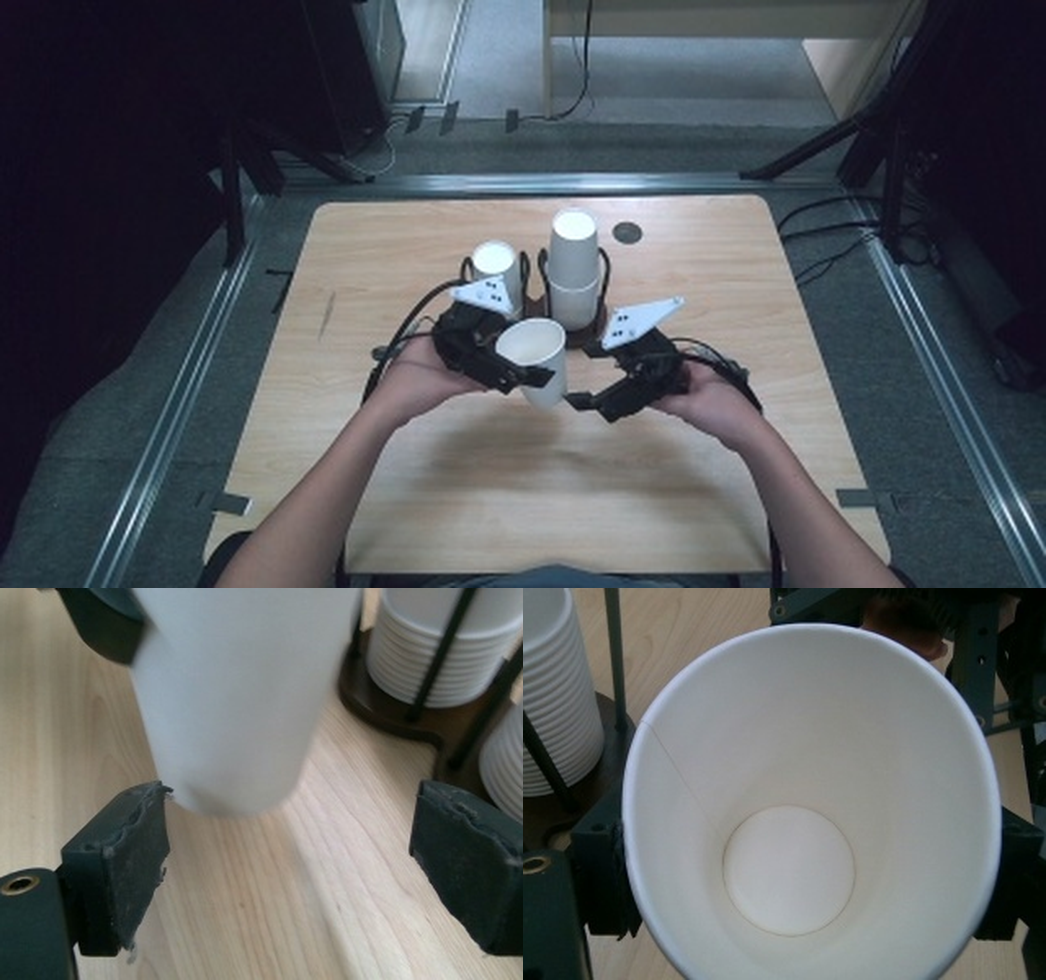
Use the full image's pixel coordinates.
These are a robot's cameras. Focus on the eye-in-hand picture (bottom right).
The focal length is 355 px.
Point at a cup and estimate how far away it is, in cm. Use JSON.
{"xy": [811, 809], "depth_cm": 11.1}
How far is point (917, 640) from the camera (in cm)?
15.9
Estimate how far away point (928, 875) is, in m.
0.071
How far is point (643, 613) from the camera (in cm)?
32.5
